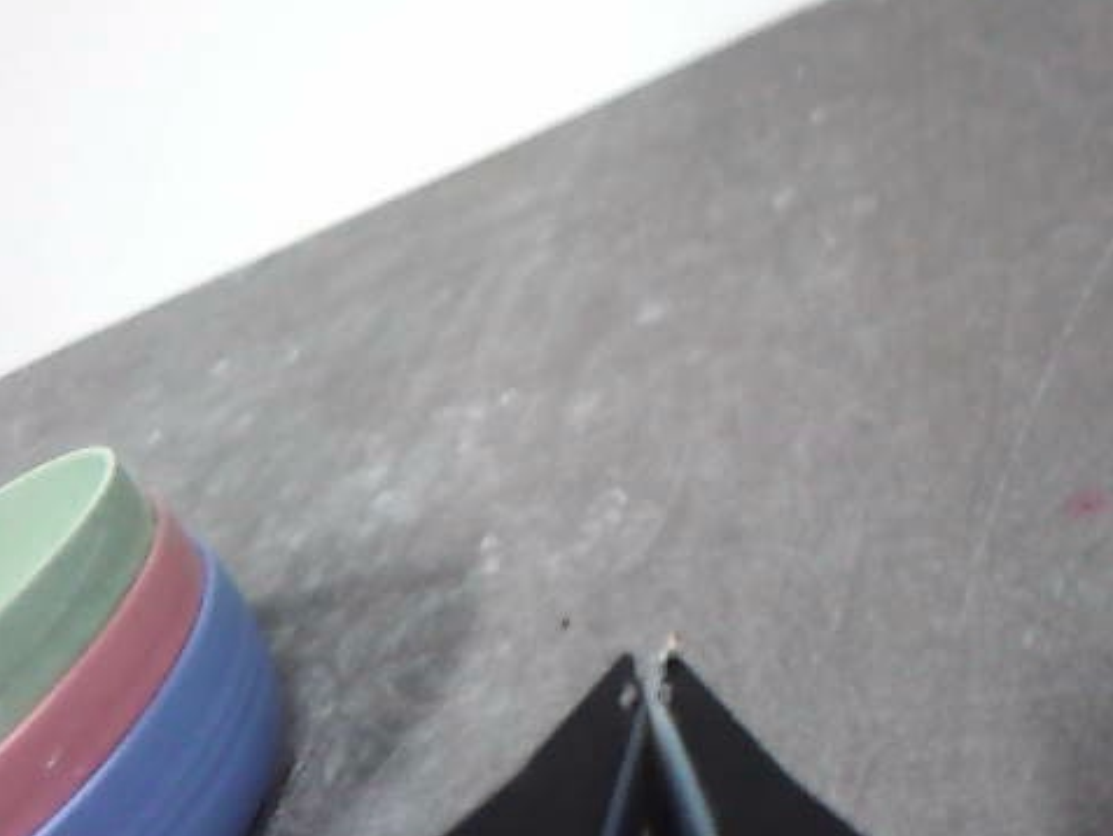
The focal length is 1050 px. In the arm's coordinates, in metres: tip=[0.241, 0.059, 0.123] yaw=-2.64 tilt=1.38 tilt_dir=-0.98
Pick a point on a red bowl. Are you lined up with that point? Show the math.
Red bowl: at (59, 727)
Going straight down, the gripper lands: below the picture
Error right in the picture ≈ -0.167 m
Error up in the picture ≈ 0.081 m
Picture right, in the arm's axes = (cos(yaw), sin(yaw)) = (cos(-2.64), sin(-2.64)) = (-0.877, -0.481)
Picture up, in the arm's axes = (-sin(yaw), cos(yaw)) = (0.481, -0.877)
Move = error right × picture right + error up × picture up = -0.167 × (-0.877, -0.481) + 0.081 × (0.481, -0.877) = (0.185, 0.009) m
New position = tip + move = (0.241, 0.059) + (0.185, 0.009) = (0.426, 0.068) m
Distance to move = √(0.185² + 0.009²) = 0.185 m
Lined up (within 0.02 m)? 0.185 ≥ 0.02, so no
